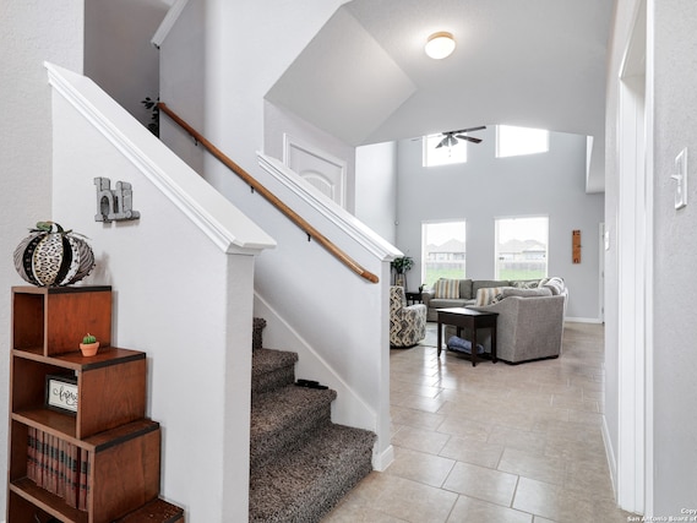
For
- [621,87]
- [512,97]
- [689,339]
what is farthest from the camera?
[512,97]

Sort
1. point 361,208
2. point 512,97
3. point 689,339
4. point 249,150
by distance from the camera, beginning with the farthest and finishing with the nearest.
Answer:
point 361,208
point 512,97
point 249,150
point 689,339

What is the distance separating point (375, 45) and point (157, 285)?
2727mm

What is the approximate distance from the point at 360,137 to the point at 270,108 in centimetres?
131

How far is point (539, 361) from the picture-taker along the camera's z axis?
513cm

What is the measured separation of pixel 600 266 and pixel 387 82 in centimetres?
683

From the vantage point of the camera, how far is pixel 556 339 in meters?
5.31

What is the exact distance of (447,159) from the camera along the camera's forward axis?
9977 millimetres

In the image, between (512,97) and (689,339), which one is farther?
(512,97)

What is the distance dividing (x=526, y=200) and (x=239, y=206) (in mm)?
7781

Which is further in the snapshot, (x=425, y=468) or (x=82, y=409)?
(x=425, y=468)

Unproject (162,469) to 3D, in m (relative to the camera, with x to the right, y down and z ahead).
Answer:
(-0.68, 0.76, 1.50)

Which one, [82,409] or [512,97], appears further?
[512,97]

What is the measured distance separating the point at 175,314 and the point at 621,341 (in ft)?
6.68

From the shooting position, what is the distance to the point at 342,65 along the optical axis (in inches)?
132

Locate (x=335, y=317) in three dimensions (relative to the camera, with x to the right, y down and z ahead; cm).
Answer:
(-8, 35, 254)

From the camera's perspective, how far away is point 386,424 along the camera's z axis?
2.47 metres

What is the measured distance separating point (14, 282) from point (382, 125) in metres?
3.64

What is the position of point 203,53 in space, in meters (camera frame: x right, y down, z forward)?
(-1.18, -1.70, 3.35)

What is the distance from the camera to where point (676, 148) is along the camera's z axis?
0.92 meters

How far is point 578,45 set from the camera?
3.11 m

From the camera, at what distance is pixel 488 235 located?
31.1 feet

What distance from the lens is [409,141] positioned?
10.4 m
